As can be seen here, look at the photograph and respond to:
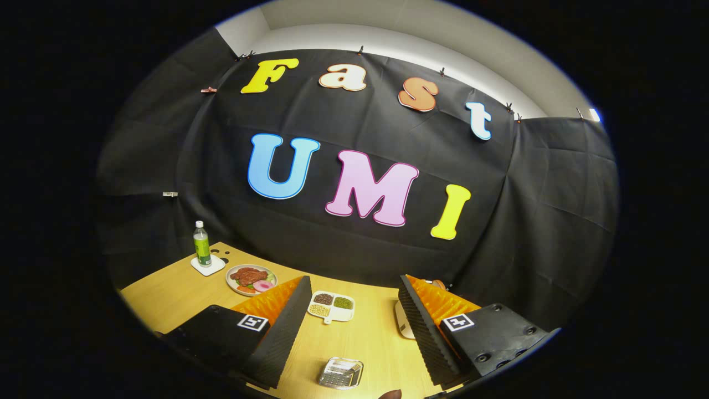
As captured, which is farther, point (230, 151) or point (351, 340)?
point (230, 151)

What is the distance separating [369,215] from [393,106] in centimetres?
65.0

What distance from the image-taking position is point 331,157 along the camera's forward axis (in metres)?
0.796

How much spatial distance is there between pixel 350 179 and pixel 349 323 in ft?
2.195

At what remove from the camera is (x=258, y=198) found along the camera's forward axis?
80.2 cm

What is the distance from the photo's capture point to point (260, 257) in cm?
83.5

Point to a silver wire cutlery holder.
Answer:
[340,372]

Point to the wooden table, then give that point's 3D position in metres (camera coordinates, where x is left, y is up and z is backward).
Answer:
[365,343], at (-0.020, -0.459, -0.386)

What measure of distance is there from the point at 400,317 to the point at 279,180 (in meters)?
0.825

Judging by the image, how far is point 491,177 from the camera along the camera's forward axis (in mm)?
844

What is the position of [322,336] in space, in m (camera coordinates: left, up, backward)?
(0.106, -0.433, -0.392)

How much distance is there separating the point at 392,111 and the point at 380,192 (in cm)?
48.0

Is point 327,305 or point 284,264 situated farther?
point 284,264

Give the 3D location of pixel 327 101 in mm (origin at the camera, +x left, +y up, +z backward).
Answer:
(159, 612, -766)

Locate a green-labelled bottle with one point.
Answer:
(201, 244)

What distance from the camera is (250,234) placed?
81.8 cm

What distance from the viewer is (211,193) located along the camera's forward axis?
0.787m

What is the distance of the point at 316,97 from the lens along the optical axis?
76.1 centimetres

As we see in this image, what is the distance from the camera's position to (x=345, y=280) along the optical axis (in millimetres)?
857
